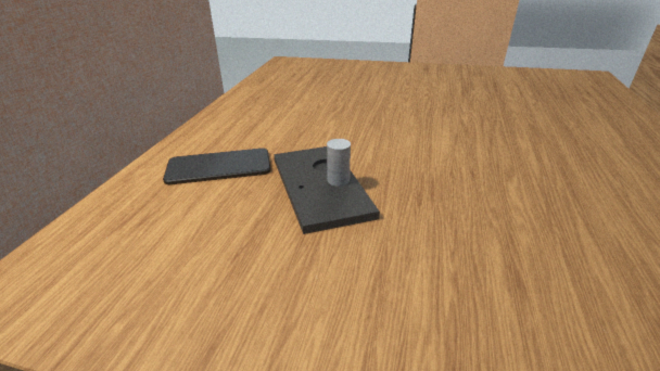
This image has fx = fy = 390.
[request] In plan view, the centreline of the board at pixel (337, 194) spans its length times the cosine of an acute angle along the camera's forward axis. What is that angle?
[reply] 17°
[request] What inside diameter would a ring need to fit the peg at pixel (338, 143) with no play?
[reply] 3 cm
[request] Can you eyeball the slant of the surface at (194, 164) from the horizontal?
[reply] 0°
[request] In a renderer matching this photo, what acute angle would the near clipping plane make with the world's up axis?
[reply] 33°
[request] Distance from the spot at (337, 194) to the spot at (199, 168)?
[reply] 22 cm
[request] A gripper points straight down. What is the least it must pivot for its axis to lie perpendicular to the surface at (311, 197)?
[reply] 0°
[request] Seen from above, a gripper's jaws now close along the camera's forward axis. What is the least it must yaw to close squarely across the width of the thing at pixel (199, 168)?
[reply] 11°
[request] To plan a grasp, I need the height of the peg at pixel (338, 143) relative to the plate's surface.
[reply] 6 cm
